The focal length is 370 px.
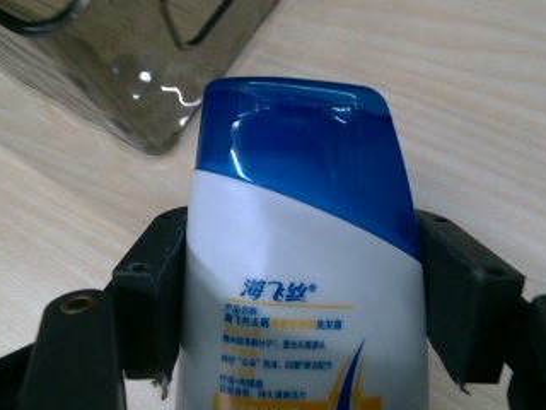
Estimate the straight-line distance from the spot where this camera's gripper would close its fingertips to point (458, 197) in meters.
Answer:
0.074

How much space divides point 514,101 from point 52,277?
20.3cm

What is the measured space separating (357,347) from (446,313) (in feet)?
0.071

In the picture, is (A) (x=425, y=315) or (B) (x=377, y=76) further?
(B) (x=377, y=76)

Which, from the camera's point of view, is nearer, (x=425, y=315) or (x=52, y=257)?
(x=425, y=315)

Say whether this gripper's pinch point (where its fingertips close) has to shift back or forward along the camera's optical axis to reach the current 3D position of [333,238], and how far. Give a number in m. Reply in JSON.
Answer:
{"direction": "back", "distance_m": 0.038}

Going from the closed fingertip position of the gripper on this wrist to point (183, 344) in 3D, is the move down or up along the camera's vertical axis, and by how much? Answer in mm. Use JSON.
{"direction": "down", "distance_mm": 24}

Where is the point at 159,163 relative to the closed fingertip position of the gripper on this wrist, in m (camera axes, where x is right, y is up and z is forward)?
(-0.055, 0.025, 0.047)

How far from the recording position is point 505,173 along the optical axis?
0.478 ft

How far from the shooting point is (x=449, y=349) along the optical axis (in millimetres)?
78

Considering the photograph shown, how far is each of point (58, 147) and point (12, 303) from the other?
0.069m

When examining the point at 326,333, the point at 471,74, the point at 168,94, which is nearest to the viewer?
the point at 326,333

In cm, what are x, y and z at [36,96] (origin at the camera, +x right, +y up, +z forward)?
(-11.5, 5.3, 17.6)

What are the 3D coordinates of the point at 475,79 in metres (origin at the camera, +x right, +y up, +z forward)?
(0.086, 0.053, 0.159)

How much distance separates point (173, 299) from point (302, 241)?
30 millimetres

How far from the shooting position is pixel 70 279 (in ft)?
0.485

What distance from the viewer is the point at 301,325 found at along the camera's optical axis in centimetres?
7.1

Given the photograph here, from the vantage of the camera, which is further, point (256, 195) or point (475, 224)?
point (475, 224)

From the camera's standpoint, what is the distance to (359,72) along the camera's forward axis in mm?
164

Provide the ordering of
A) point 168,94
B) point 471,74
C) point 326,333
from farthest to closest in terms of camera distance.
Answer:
point 471,74, point 168,94, point 326,333

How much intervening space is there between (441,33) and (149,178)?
0.473 feet

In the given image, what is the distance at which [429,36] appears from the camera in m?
0.167

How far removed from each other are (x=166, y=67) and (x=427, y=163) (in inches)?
4.18

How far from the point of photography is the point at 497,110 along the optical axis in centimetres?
15.4

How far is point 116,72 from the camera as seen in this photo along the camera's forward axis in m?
0.110

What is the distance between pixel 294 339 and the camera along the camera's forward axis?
2.76 inches

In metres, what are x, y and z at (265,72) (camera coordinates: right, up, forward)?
(-0.004, 0.060, 0.168)
